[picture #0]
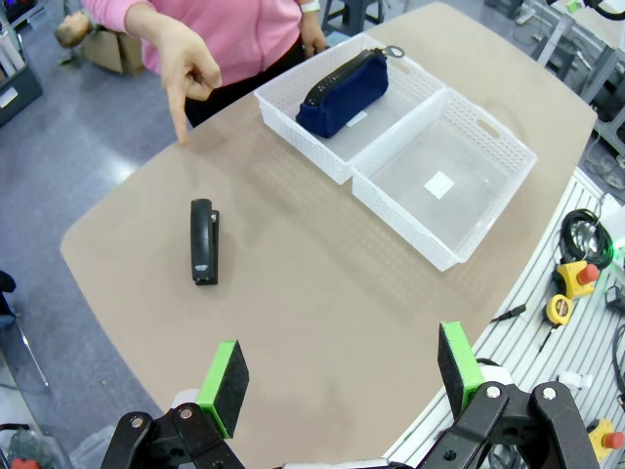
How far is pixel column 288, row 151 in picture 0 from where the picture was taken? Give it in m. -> 0.599
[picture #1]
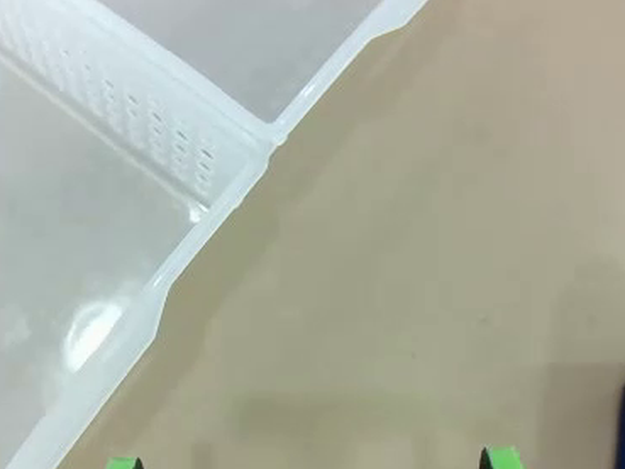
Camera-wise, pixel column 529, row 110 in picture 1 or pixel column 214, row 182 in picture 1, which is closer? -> pixel column 214, row 182 in picture 1
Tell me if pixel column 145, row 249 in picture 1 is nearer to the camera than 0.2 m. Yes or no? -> no
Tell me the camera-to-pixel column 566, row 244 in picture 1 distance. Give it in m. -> 0.296
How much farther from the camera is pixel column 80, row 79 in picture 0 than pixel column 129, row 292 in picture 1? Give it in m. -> 1.711
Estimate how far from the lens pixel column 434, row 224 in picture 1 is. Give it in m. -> 0.286
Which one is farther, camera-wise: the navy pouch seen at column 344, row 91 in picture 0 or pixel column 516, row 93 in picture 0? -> pixel column 516, row 93 in picture 0
